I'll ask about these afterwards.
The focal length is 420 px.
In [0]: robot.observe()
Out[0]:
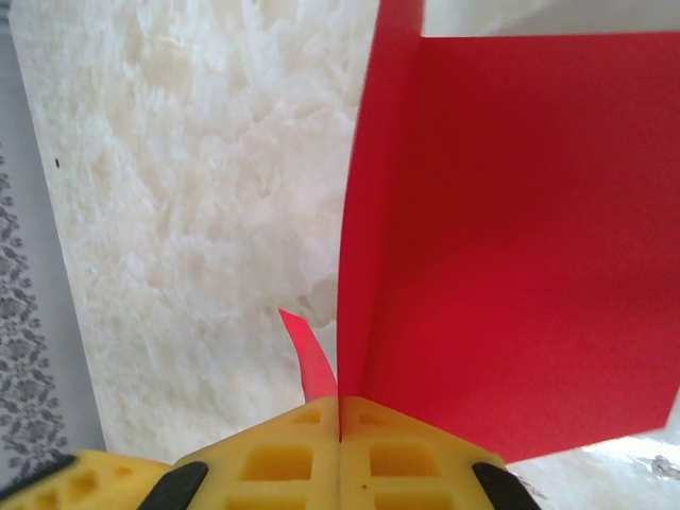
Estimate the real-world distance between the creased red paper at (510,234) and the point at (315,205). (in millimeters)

108 millimeters

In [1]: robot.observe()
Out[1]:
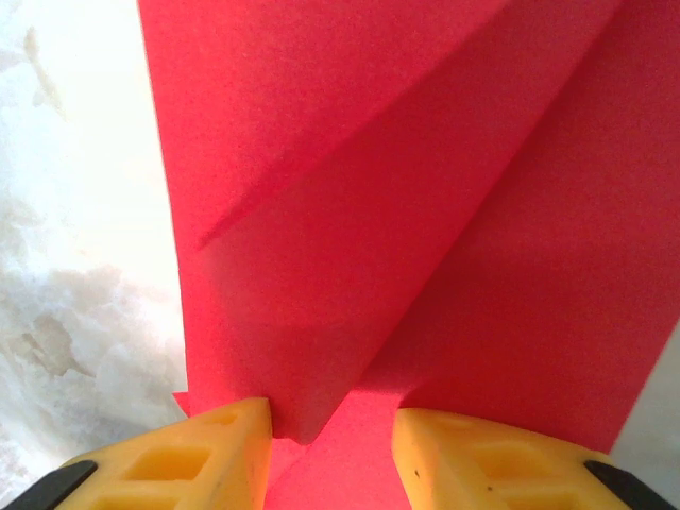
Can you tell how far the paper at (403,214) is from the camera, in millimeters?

67 millimeters

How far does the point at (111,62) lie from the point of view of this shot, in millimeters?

87 millimeters

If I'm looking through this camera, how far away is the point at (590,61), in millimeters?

50 millimeters

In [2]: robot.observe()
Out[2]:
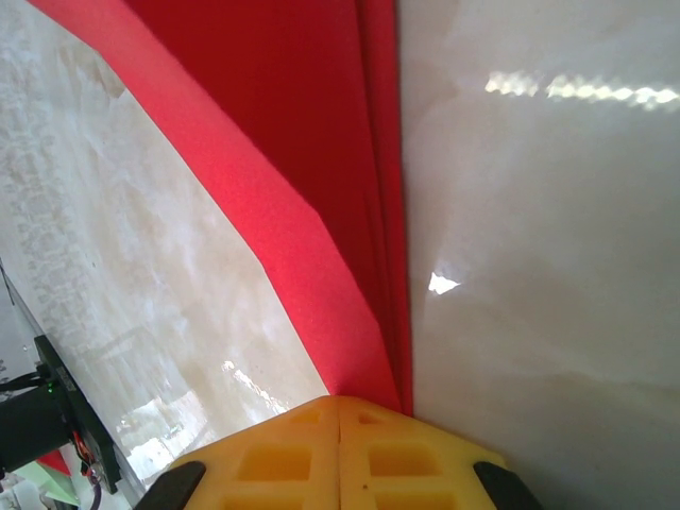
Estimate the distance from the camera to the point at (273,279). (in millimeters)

91 millimeters

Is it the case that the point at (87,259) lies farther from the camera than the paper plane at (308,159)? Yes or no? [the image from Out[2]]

yes

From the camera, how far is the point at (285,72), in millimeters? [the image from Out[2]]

65 millimeters

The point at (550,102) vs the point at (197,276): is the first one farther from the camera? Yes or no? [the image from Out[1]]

no

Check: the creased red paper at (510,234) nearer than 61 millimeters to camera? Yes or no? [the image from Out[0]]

no

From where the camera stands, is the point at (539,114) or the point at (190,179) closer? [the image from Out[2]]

the point at (539,114)

